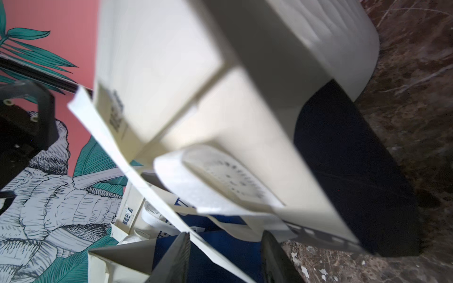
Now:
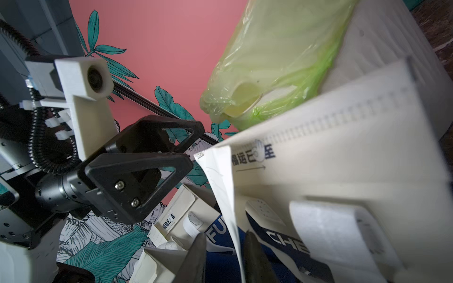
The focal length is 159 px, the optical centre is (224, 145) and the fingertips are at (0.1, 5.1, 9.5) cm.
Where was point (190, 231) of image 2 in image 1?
[150, 221]
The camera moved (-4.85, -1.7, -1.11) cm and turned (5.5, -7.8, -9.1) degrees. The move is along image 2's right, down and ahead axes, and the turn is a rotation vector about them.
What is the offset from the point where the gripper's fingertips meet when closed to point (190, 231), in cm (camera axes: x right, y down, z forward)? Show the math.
Match in image 1: (150, 221)
Lens distortion: small
Without the rotation = (150, 221) rotated by (-5.5, 7.8, 9.1) degrees = (160, 224)
Disparity in x = 160 − 190 = -30 px
Pixels from centre = 160 − 224 = -64 px
Depth = (focal length × move right − pixels from centre × move ahead) ÷ disparity = (159 × (-4.85) − (-64) × (-1.11)) ÷ (-30) = (-771.15 − 71.04) ÷ (-30) = -842.19 ÷ (-30) = 28.1 cm
Right of the camera ≈ -6.0 cm
Down from the camera ≈ 14.3 cm
Offset = (right, down, depth) − fingertips = (-6.0, 14.3, 28.1) − (0.1, 5.1, 9.5) = (-6.1, 9.2, 18.6) cm
Would closing now pinch that exact spot? no
